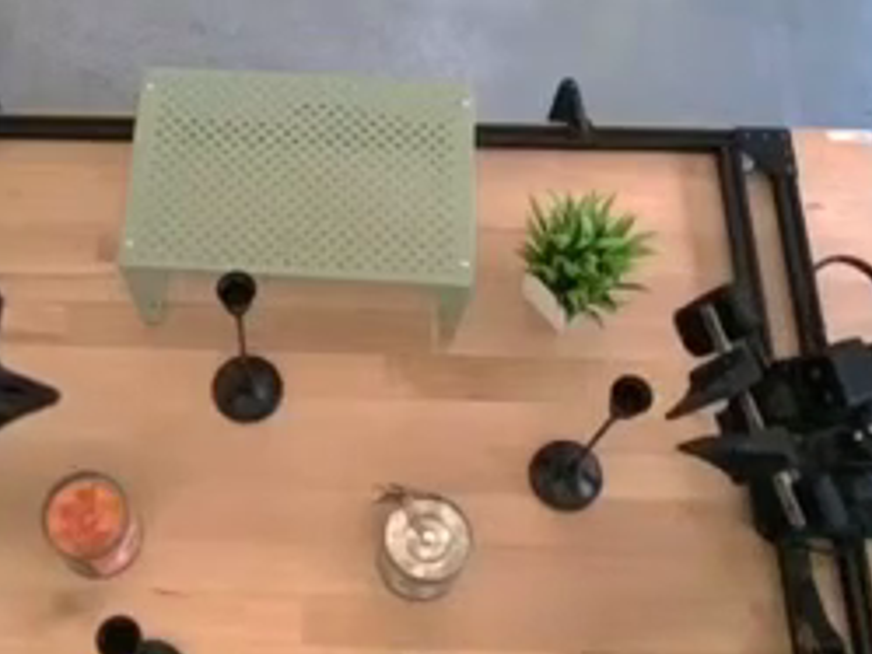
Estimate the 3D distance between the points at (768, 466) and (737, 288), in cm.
13.0
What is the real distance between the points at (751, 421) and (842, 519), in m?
0.091
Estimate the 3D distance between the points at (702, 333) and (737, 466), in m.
0.109
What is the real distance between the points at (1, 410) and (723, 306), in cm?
54.8
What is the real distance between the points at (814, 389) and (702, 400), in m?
0.081
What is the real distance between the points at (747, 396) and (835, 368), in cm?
7.1
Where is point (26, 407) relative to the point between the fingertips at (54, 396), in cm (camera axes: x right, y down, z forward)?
-2.1, 0.8, -0.1
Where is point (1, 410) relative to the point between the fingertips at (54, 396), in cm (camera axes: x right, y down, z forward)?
-4.0, 1.1, 0.3
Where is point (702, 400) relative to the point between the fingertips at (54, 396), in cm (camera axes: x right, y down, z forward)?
46.6, -0.2, -6.0
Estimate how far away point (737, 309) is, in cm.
80.5
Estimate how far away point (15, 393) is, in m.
0.835
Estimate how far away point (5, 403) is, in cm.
83.2
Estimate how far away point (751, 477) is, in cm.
79.8
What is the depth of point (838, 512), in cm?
76.0
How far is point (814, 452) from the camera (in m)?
0.936
